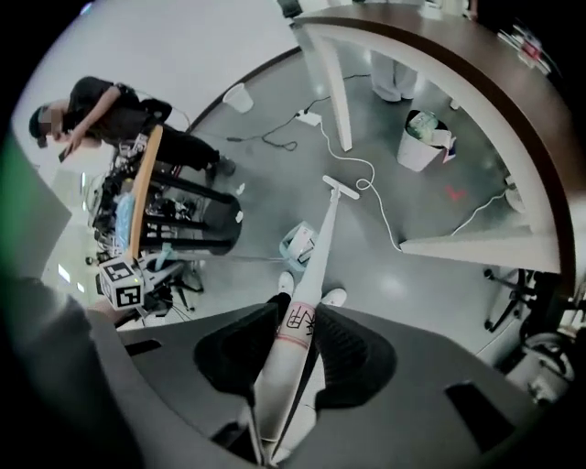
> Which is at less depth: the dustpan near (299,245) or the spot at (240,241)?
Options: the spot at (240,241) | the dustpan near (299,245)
the dustpan near (299,245)
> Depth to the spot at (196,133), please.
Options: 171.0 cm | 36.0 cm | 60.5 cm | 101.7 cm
171.0 cm
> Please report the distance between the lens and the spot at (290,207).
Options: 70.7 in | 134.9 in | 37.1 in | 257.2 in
37.1 in
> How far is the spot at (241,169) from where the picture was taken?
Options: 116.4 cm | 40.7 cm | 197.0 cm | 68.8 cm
116.4 cm
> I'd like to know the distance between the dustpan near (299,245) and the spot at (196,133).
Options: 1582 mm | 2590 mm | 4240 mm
2590 mm
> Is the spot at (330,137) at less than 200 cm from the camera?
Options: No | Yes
Yes
